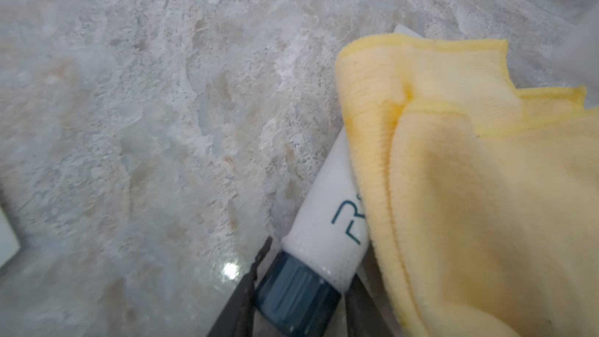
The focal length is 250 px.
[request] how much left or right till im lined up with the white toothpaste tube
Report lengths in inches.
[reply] right: 0.1 inches
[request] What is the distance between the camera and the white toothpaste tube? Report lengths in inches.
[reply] 3.3 inches
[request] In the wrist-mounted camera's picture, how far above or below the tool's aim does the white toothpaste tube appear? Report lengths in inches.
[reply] up: 0.5 inches
